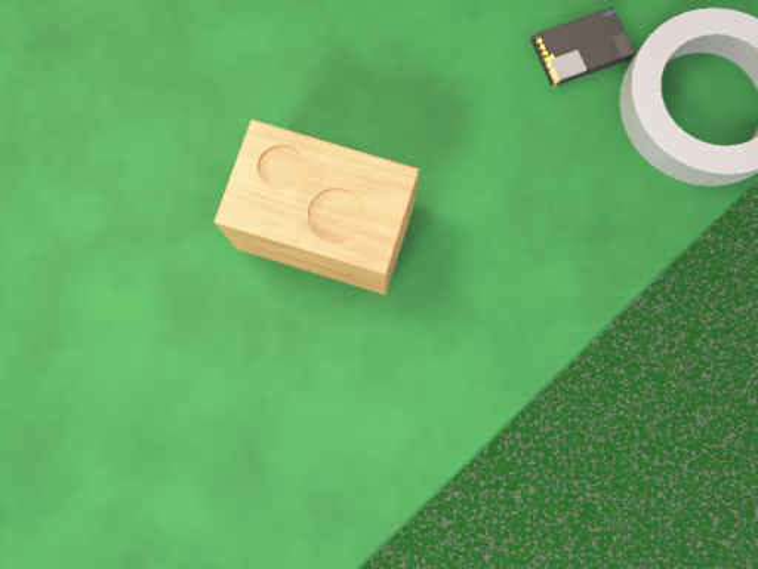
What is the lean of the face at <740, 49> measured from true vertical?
Approx. 0°

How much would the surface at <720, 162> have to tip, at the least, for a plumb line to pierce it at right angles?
Approx. 0°

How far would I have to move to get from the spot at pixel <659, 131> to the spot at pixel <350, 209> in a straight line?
Approx. 0.207 m

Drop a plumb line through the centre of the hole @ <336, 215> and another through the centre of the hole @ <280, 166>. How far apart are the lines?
Approx. 0.042 m

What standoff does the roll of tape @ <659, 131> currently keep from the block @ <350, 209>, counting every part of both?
Approx. 0.150 m

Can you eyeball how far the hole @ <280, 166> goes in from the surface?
Approx. 0.003 m

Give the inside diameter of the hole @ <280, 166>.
Approx. 0.026 m

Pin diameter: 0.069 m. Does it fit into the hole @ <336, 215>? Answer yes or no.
No

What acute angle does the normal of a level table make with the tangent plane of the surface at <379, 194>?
Approx. 90°

